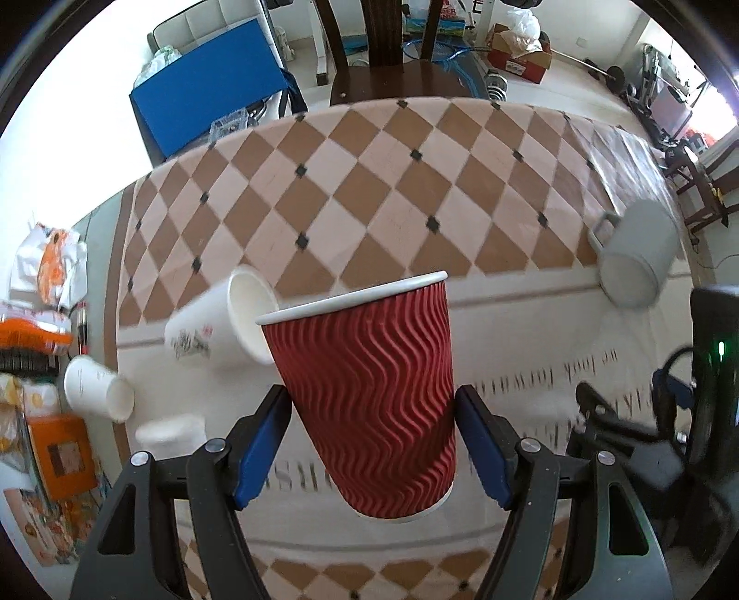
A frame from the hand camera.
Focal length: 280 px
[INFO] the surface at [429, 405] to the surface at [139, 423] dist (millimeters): 344
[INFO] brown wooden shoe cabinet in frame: N
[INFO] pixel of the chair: [393, 69]
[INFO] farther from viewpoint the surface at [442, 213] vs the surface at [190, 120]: surface at [190, 120]
